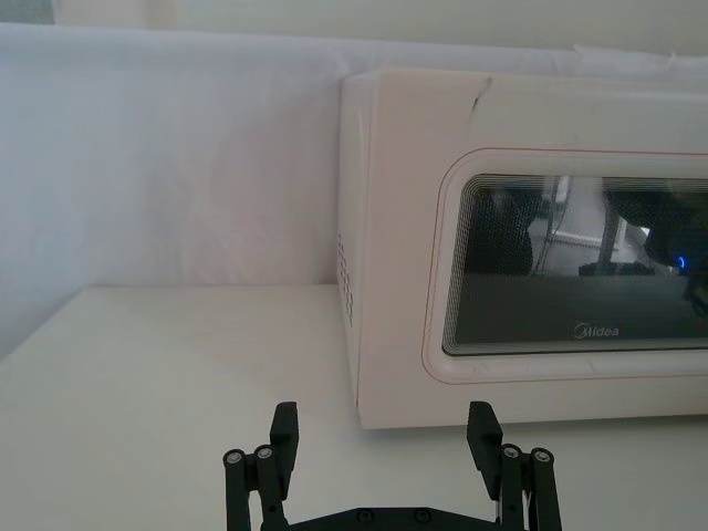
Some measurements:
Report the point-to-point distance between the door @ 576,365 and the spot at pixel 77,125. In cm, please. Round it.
54 centimeters.
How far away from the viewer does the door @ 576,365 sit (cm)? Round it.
31 centimeters.
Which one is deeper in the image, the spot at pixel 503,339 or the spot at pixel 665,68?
The spot at pixel 665,68.
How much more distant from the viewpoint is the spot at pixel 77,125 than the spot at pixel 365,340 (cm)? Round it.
18 centimeters.
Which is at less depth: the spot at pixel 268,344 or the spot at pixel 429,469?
The spot at pixel 429,469.
